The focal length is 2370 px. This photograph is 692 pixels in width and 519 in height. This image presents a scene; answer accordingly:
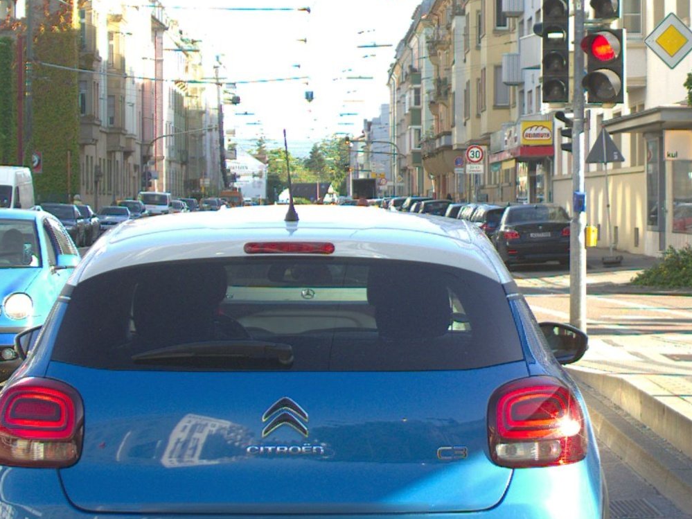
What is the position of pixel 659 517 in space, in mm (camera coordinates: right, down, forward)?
(1506, 1228, 11388)

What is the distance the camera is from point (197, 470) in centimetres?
591

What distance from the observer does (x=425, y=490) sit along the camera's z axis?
232 inches

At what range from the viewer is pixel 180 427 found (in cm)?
595

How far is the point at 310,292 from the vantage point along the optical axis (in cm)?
619

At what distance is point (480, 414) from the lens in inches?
236

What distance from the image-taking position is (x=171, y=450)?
592cm

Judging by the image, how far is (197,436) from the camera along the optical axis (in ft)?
19.3

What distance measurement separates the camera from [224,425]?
5931mm

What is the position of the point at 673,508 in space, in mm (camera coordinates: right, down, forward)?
(1614, 1220, 11694)

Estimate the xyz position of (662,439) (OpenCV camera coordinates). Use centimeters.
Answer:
(184, 104, 1378)

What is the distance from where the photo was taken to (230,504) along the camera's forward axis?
586 centimetres
